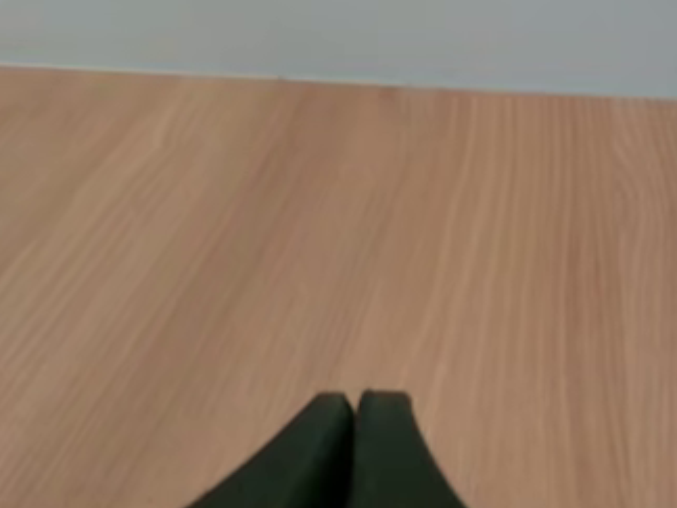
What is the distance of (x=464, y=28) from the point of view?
0.45 m

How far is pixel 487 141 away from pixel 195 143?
0.16 metres

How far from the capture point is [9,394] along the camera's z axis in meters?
0.32

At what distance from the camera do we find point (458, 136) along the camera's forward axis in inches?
16.99

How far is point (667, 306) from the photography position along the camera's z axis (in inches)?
12.39

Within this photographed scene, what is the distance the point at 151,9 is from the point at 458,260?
268 millimetres

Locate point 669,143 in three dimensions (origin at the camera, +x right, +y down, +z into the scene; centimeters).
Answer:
(17.6, -5.9, 41.1)

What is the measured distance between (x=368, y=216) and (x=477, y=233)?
0.05 metres

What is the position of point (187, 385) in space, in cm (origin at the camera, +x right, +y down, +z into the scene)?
(-5.4, 4.8, 30.9)

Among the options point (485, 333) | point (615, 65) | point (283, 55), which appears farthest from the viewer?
point (283, 55)

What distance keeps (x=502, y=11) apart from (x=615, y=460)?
0.899ft

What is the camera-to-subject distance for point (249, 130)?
1.495ft

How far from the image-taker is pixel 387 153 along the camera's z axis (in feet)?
1.40

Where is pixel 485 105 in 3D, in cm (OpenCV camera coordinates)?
(8.5, -8.6, 45.7)

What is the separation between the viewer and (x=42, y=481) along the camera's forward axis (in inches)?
11.06

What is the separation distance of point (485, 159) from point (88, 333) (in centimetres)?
20.5

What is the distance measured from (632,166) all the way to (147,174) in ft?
0.81

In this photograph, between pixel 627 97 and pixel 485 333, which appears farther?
pixel 627 97

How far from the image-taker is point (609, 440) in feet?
0.88

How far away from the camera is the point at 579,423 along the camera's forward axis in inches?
10.78

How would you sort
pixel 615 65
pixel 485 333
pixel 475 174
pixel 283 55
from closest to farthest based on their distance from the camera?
1. pixel 485 333
2. pixel 475 174
3. pixel 615 65
4. pixel 283 55

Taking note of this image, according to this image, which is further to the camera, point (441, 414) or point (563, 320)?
point (563, 320)

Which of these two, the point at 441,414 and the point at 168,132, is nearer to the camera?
the point at 441,414
